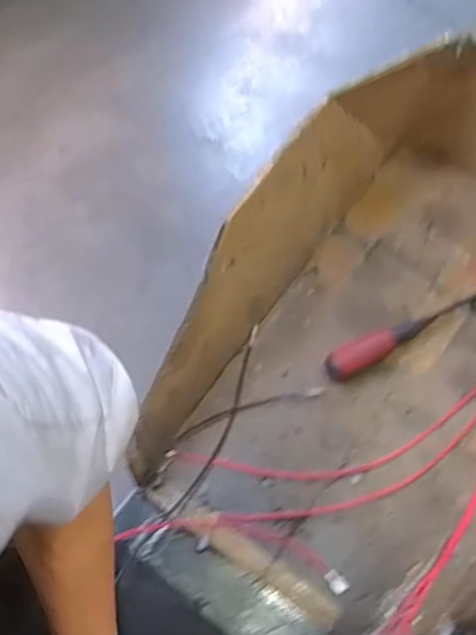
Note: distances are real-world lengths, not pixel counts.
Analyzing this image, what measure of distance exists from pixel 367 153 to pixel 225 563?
18.73 inches

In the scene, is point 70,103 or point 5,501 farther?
point 70,103

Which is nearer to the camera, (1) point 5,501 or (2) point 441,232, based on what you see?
(1) point 5,501

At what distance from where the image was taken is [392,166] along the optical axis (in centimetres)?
84.3

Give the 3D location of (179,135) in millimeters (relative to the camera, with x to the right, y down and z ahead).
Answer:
(-165, -453, 1784)

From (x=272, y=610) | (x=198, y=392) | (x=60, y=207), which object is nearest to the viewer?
(x=272, y=610)

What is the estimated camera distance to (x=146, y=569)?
589 millimetres

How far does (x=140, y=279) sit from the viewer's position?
1.575 metres

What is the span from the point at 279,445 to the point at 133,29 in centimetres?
158.1

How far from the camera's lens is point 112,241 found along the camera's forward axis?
1.621 meters

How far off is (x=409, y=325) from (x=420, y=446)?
0.416ft

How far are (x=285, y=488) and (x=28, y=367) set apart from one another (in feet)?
1.419

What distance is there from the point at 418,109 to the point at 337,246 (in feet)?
0.568

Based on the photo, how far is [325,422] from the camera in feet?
2.261

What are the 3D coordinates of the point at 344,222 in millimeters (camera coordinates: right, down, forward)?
(114, -99, 799)

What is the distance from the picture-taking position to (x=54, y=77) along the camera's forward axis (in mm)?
1817

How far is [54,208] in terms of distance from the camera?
5.418 feet

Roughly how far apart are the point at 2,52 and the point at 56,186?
0.438 meters

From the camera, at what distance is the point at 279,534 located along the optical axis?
626mm

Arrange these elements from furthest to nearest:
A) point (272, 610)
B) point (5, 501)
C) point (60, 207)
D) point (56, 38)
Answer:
point (56, 38), point (60, 207), point (272, 610), point (5, 501)

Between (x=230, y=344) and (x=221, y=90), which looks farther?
(x=221, y=90)

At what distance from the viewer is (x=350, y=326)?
0.758 m

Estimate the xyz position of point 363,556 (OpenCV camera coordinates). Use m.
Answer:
(0.120, 0.234, 0.629)
